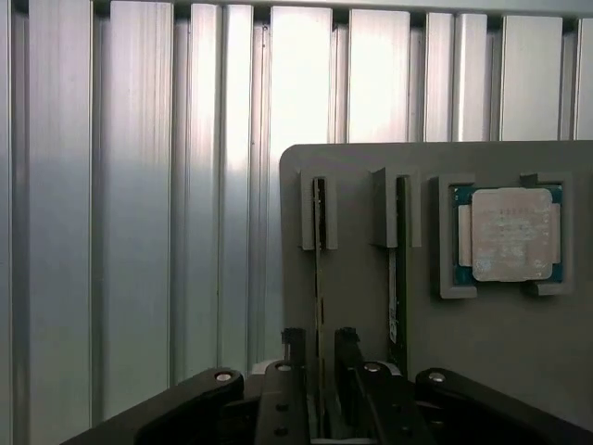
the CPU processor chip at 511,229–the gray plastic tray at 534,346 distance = 6.4cm
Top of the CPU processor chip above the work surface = 2.1cm
